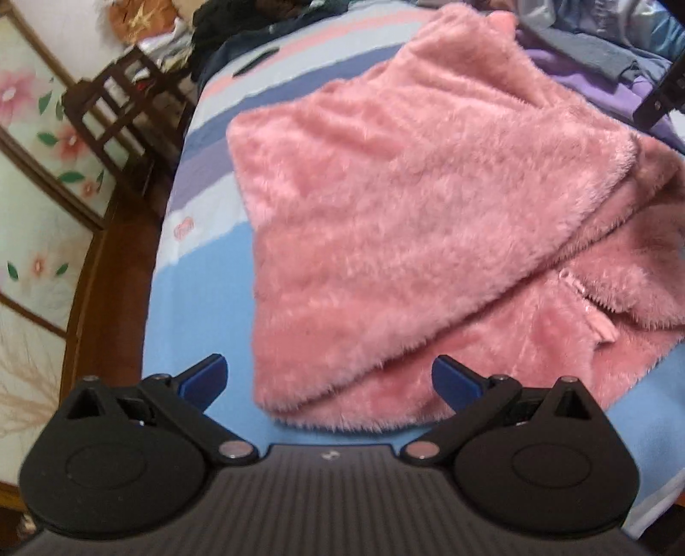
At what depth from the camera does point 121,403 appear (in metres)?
0.078

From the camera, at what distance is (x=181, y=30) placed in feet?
3.552

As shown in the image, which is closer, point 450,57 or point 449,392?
point 449,392

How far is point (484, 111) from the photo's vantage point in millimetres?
288

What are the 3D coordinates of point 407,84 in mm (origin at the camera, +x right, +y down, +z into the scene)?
(98, -267, 358)

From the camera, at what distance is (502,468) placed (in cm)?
5.0

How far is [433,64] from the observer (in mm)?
332

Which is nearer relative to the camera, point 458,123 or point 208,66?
point 458,123

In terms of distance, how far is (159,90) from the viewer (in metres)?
1.180

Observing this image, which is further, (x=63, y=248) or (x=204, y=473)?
(x=63, y=248)

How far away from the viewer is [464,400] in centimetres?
10.8

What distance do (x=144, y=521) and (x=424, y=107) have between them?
1.346ft

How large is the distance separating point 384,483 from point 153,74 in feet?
5.621

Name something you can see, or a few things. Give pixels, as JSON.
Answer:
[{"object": "pink fleece jacket", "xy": [412, 223]}, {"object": "wooden chair", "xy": [115, 124]}, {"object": "striped bed", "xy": [201, 299]}]

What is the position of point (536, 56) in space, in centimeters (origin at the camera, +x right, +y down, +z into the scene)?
(28.7, -32.2, 29.3)

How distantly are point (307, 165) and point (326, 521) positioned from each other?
0.351 metres

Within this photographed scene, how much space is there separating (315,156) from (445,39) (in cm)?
25.2

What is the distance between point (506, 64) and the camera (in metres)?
0.273
